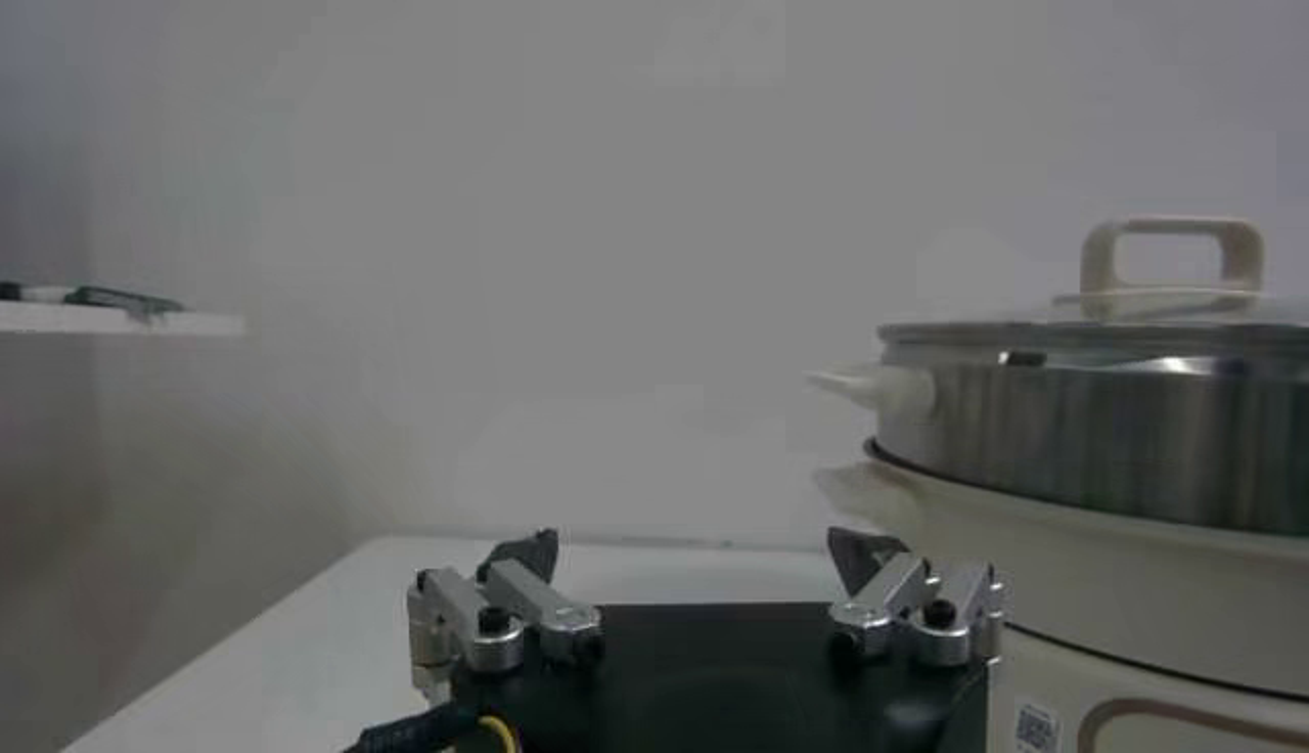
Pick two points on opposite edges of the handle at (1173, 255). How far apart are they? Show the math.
True size ≈ 9.1 cm
Endpoints: (1082, 257), (1262, 254)
Size in pixels = √((1262 - 1082)² + (257 - 254)²) = 180 px
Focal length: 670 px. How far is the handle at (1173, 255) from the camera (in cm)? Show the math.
Distance = focal length · true size / size in pixels = 670 · 9.1 / 180 = 33.9 cm
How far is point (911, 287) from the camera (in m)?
0.668
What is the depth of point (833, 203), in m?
0.662
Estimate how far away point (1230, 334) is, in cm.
23.3
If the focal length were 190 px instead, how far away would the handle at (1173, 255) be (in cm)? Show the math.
Distance = focal length · true size / size in pixels = 190 · 9.1 / 180 = 9.6 cm
